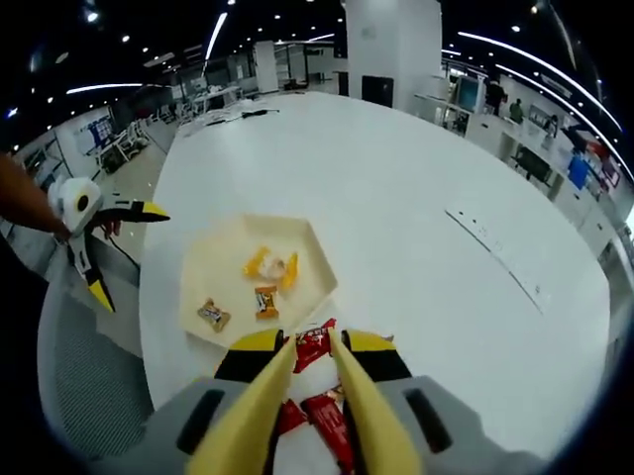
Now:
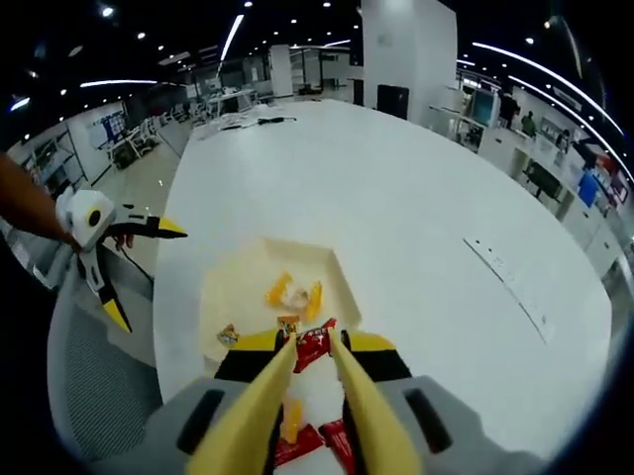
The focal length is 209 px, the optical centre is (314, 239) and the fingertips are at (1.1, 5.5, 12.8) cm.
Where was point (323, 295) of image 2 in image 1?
[299, 264]
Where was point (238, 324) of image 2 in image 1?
[217, 298]
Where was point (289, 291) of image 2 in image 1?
[267, 261]
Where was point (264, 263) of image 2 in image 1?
[243, 240]
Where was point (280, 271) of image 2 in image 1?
[259, 246]
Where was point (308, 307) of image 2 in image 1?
[285, 276]
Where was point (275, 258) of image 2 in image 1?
[254, 235]
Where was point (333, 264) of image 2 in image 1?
[310, 237]
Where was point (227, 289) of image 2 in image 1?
[208, 266]
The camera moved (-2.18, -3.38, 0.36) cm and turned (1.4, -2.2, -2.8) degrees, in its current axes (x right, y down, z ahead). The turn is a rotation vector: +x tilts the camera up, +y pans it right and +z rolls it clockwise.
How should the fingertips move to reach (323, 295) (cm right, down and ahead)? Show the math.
In image 1: (299, 264)
Lens distortion: too large to triangulate
Depth: about 27.5 cm
Right of the camera: about 1.2 cm
Down from the camera: about 7.6 cm
Offset = (right, down, depth) - fingertips = (1.2, 7.6, 27.5) - (1.1, 5.5, 12.8) = (0.1, 2.1, 14.7) cm
Is that point where the fingertips would close? no
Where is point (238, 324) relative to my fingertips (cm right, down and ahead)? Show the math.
In image 1: (217, 298)
Lens distortion: too large to triangulate
Depth: about 25.0 cm
Right of the camera: about -10.2 cm
Down from the camera: about 11.4 cm
Offset = (right, down, depth) - fingertips = (-10.2, 11.4, 25.0) - (1.1, 5.5, 12.8) = (-11.3, 5.9, 12.2) cm
Is that point where the fingertips would close? no
